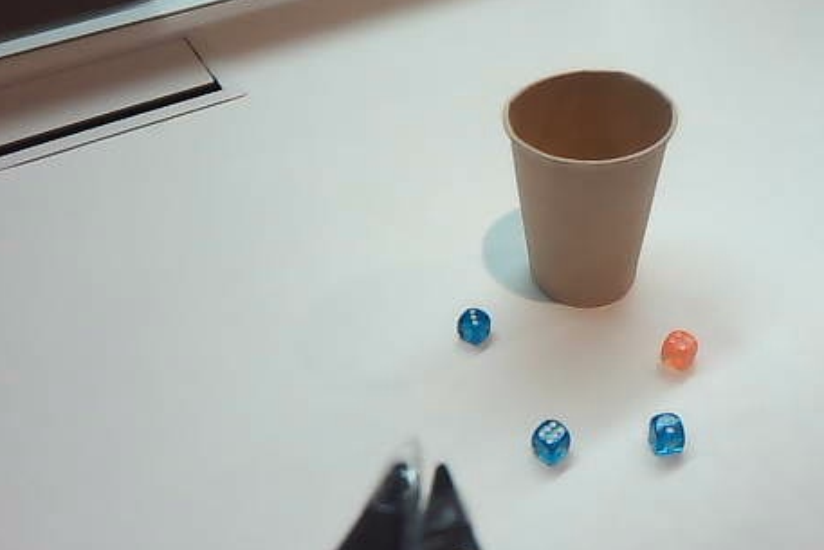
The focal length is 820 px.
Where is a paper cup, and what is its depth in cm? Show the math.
Pixel: (586, 132)
Edge pixels: (582, 70), (622, 294)
Apparent span = √((622 − 582)² + (294 − 70)²) = 228 px
Actual span ≈ 10.6 cm
Distance from the camera = focal length × actual span ÷ apparent span = 820 × 10.6 ÷ 228 = 38.1 cm
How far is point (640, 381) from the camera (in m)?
0.35
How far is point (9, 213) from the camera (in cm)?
45.7
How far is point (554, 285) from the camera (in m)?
0.38
